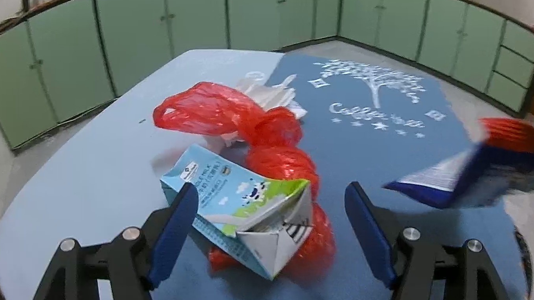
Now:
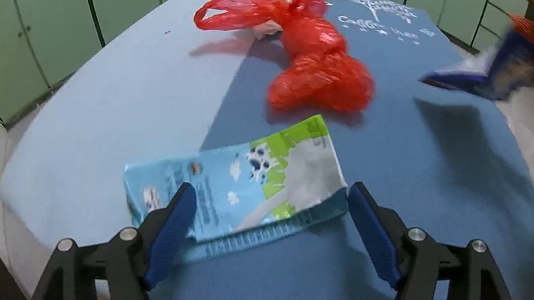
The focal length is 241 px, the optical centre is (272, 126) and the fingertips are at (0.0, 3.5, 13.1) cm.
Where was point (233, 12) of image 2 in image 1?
[195, 117]
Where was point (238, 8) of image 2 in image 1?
[200, 112]
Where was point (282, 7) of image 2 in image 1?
[250, 120]
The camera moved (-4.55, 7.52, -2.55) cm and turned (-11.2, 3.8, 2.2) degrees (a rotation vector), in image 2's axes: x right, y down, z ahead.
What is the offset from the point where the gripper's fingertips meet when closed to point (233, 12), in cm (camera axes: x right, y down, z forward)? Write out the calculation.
Match in image 1: (195, 117)
Lens distortion: too large to triangulate
Estimated depth: about 21.5 cm
Right of the camera: about -3.8 cm
Down from the camera: about -11.1 cm
Offset = (right, down, depth) - fingertips = (-3.8, -11.1, 21.5) - (0.0, 3.5, 13.1) = (-3.8, -14.6, 8.4) cm
Between the fingers? no
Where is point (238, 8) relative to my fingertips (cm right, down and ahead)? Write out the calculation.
Match in image 1: (200, 112)
Lens distortion: too large to triangulate
Estimated depth: about 21.3 cm
Right of the camera: about -3.3 cm
Down from the camera: about -11.5 cm
Offset = (right, down, depth) - fingertips = (-3.3, -11.5, 21.3) - (0.0, 3.5, 13.1) = (-3.3, -15.0, 8.2) cm
Between the fingers? no
